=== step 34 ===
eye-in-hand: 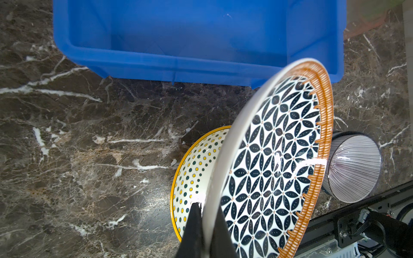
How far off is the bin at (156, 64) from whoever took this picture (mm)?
152 millimeters.
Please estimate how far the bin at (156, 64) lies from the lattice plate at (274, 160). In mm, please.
166 millimeters.
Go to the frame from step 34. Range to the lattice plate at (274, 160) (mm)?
170 millimeters.
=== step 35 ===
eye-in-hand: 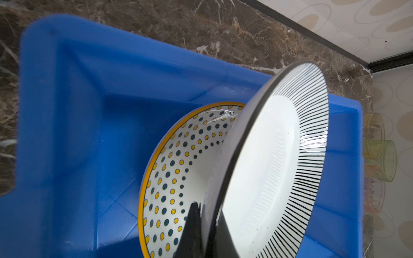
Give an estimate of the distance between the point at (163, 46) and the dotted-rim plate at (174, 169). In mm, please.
116 millimeters.
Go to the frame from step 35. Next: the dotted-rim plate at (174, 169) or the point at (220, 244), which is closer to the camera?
The point at (220, 244).
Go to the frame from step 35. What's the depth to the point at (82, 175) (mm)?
103 millimeters.
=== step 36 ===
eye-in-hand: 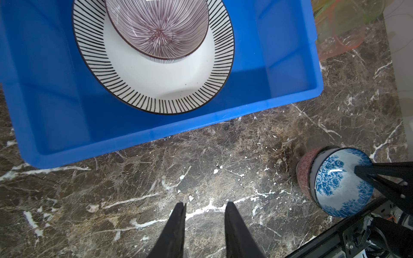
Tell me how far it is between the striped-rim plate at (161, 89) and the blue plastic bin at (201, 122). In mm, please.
91 millimeters.
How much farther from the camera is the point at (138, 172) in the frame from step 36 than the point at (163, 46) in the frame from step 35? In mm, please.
150 millimeters.
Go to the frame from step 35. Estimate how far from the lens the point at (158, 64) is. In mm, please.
91 millimeters.
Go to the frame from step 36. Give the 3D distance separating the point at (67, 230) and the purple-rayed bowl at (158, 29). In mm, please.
303 millimeters.
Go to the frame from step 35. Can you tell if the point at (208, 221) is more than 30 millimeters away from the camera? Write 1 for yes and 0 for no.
1
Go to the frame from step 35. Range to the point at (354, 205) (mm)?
221 millimeters.
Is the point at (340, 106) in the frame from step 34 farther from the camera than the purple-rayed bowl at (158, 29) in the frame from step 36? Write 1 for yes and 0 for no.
1
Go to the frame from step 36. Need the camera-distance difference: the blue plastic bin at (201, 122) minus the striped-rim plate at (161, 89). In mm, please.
-50 millimeters.
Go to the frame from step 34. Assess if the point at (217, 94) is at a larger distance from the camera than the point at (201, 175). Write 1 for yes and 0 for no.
1
